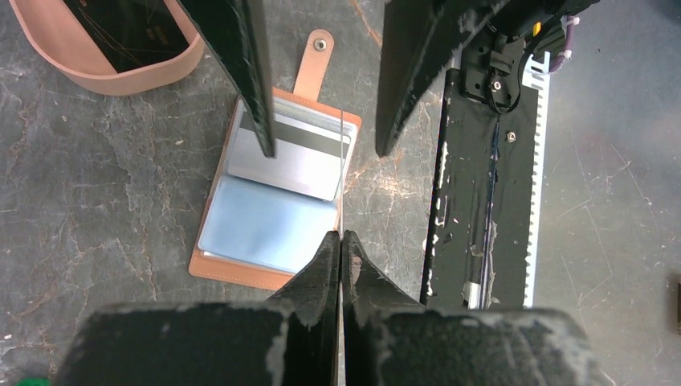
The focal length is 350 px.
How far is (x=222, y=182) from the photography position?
258 mm

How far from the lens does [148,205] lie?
0.833 ft

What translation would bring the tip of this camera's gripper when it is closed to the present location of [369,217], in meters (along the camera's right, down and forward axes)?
(0.022, 0.002, 0.161)

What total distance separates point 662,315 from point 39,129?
65.5 centimetres

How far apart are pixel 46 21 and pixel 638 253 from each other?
61.4 centimetres

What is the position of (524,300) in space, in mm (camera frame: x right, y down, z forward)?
(184, 109, 356)

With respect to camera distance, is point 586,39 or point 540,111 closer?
point 540,111

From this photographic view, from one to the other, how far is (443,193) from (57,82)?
321 millimetres

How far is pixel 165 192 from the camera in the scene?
0.847 ft

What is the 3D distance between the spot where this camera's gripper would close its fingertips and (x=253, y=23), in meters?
0.087

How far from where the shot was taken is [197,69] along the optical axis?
0.891 feet

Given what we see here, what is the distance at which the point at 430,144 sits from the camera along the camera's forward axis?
336mm

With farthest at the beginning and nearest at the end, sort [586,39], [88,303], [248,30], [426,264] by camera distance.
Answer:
[586,39], [426,264], [88,303], [248,30]

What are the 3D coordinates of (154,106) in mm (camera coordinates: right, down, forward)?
(-144, -66, 260)

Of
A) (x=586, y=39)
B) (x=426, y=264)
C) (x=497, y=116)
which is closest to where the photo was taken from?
(x=426, y=264)

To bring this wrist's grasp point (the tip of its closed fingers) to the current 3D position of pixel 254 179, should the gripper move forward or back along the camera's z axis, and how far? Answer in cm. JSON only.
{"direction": "forward", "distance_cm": 11.6}

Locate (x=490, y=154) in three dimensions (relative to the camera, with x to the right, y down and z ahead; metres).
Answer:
(0.149, -0.041, 0.357)

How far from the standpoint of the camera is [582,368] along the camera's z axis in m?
0.030

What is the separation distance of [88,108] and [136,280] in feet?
0.418

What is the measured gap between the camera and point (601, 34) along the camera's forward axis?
1.391ft

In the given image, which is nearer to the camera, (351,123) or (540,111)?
(351,123)

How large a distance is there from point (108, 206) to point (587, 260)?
18.46 inches

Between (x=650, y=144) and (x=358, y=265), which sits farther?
(x=650, y=144)

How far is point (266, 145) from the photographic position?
148mm

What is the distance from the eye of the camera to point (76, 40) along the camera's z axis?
0.243m

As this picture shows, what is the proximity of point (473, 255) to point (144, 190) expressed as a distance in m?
0.295

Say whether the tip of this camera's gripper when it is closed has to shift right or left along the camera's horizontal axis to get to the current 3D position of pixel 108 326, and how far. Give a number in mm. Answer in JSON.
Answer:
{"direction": "left", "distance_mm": 20}
